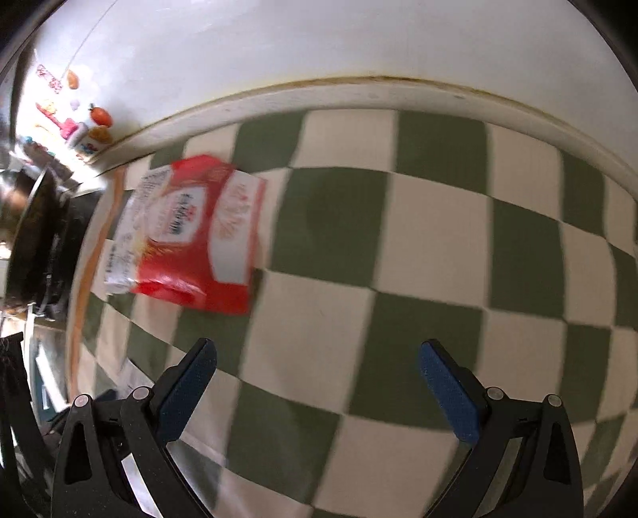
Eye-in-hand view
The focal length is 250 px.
Prompt: Can you see whether the spot at pixel <404, 238> or the spot at pixel <143, 330> is farther from the camera?
A. the spot at pixel <143, 330>
B. the spot at pixel <404, 238>
Response: A

Prompt: The spot at pixel <341, 285> closer than 200 millimeters to the lens?
A. Yes
B. No
Response: A

Prompt: Depth order question: does the spot at pixel <313, 349> come after the spot at pixel <162, 235> going away from the camera?
A. No
B. Yes
Response: A

Prompt: What's the distance between the spot at pixel <341, 285> and the spot at pixel <239, 232>?
A. 81 millimeters
B. 113 millimeters
Response: A

